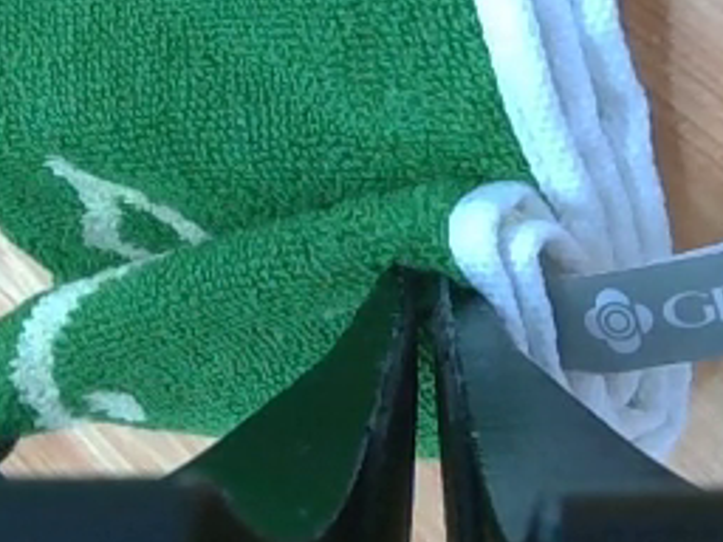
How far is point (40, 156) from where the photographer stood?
0.18 meters

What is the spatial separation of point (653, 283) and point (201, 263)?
0.222 ft

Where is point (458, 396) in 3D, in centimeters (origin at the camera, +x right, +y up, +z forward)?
(0.9, -1.2, 10.5)

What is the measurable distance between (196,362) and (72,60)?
0.05 m

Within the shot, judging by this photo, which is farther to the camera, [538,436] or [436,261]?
[436,261]

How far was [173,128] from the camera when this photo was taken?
6.24 inches

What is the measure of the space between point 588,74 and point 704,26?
0.01 m

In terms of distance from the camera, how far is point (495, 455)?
0.287ft

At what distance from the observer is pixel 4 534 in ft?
0.12

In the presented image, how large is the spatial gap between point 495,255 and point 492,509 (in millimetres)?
53

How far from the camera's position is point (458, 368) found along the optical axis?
0.11 m

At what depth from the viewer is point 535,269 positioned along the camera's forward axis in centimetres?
12.4

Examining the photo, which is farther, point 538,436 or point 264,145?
point 264,145

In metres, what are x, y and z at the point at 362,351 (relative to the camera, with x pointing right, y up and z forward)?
(0.000, -0.008, 0.115)

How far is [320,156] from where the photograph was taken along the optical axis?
0.479 feet

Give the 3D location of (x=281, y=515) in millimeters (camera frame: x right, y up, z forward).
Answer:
(-5, -16, 75)

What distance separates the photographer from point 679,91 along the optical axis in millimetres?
122

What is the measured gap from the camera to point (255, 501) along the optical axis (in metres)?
0.08

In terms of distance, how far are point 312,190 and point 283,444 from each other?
2.53 inches

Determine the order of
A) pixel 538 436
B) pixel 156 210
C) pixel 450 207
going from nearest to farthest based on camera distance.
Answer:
1. pixel 538 436
2. pixel 450 207
3. pixel 156 210

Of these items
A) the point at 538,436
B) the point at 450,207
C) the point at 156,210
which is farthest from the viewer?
the point at 156,210

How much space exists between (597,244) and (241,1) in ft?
0.18
